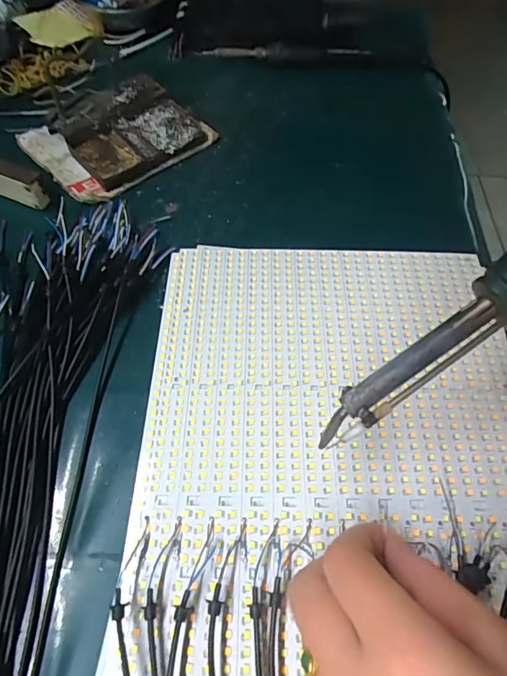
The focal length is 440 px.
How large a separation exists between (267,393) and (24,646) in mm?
184

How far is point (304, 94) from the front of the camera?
0.454m

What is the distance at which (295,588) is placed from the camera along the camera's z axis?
19.3cm

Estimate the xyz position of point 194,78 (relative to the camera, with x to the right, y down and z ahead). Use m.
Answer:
(-0.062, -0.276, 0.465)

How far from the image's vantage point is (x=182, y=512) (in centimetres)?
24.6

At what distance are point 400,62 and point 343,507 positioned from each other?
0.467 m

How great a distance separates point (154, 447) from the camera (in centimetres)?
26.6

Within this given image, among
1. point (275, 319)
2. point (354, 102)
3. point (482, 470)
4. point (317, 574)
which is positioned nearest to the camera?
point (317, 574)

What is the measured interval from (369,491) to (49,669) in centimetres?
18.6

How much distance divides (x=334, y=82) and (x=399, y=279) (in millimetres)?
261

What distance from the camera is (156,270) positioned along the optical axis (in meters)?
0.340

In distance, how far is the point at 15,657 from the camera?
219 mm

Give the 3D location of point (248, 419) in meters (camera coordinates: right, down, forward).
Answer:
(-0.003, 0.051, 0.274)

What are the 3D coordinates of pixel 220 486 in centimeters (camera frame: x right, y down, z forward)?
(-1.9, 8.6, 25.3)

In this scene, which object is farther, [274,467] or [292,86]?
[292,86]

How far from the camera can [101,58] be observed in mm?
470

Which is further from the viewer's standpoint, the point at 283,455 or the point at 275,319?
the point at 275,319

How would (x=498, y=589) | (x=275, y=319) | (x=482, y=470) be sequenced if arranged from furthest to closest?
(x=275, y=319), (x=482, y=470), (x=498, y=589)

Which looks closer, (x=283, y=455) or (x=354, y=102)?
(x=283, y=455)

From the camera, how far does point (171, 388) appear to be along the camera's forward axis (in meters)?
0.286

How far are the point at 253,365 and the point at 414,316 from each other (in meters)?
0.123

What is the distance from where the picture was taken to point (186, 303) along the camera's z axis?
321 mm

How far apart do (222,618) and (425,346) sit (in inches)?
6.63
